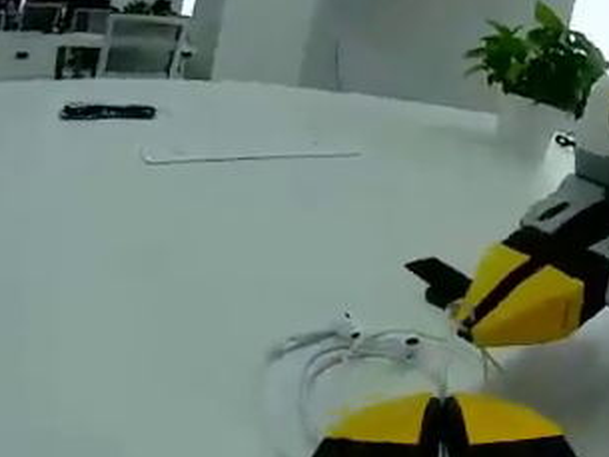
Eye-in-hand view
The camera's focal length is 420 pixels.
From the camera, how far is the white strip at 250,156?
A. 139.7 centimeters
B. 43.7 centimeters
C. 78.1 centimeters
B
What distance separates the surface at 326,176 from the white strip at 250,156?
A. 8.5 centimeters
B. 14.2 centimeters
A
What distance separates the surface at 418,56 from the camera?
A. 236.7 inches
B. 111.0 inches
B
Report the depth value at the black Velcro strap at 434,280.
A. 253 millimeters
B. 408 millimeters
A
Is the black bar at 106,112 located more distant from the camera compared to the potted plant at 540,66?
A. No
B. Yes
A
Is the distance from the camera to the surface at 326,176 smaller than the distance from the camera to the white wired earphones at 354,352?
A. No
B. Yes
A
